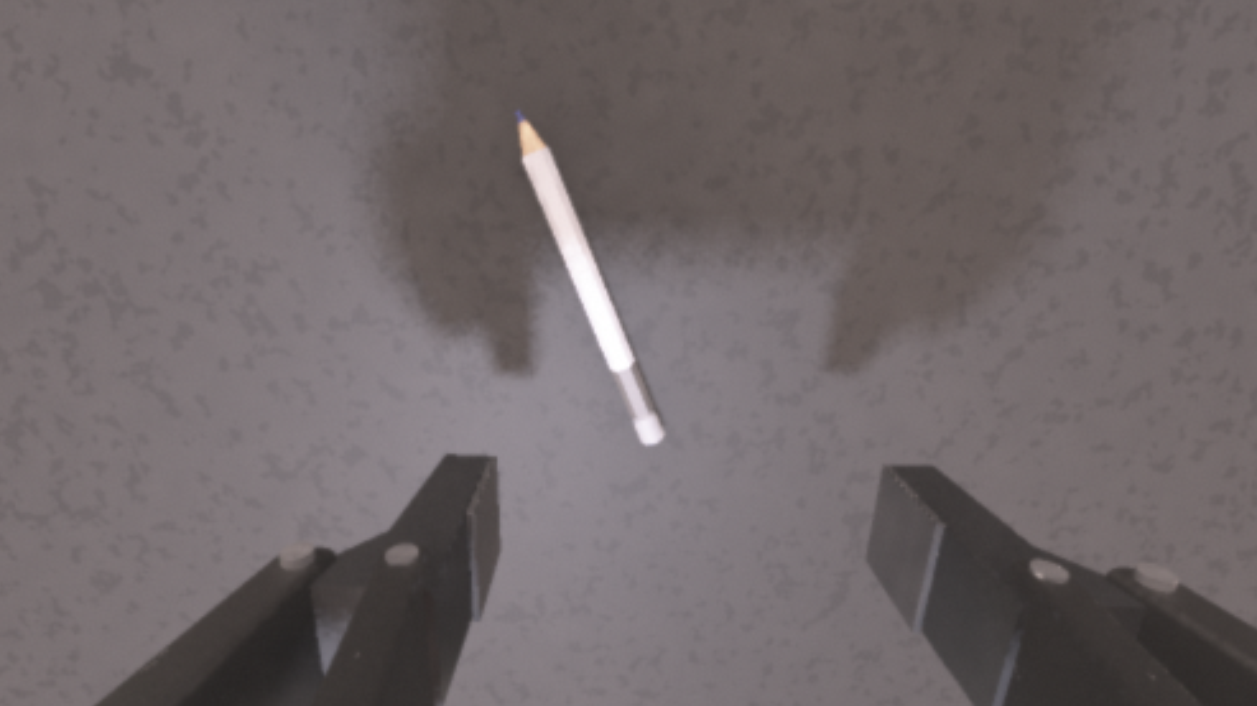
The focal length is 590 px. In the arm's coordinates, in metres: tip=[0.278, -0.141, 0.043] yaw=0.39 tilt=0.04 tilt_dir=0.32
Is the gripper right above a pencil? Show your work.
Pencil: pixel (587, 281)
Spot straight below the gripper: (654, 405)
Error right in the picture ≈ -0.021 m
Error up in the picture ≈ 0.039 m
Picture right, in the arm's axes = (cos(yaw), sin(yaw)) = (cos(0.39), sin(0.39)) = (0.925, 0.380)
Picture up, in the arm's axes = (-sin(yaw), cos(yaw)) = (-0.380, 0.925)
Move = error right · picture right + error up · picture up = -0.021 · (0.925, 0.380) + 0.039 · (-0.380, 0.925) = (-0.034, 0.028) m
New position = tip + move = (0.278, -0.141) + (-0.034, 0.028) = (0.244, -0.113) m
Distance to move = √((-0.034)² + 0.028²) = 0.044 m
Lined up (within 0.02 m)? 0.044 ≥ 0.02, so no
